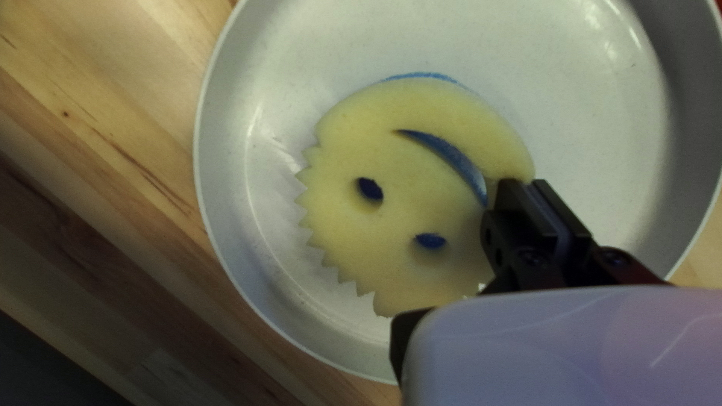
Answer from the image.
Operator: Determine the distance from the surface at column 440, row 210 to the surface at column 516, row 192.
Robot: 33 mm
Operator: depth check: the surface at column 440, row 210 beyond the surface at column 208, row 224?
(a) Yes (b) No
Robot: (b)
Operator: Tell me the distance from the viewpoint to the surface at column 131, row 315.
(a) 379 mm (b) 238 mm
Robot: (b)
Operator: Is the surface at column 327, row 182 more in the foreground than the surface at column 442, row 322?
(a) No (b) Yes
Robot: (a)
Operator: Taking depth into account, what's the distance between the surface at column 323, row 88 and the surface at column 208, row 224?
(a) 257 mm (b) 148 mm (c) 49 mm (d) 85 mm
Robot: (d)
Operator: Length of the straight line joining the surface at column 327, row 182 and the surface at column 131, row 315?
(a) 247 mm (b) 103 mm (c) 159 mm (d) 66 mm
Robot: (c)
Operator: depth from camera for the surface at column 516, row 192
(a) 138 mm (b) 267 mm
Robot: (a)
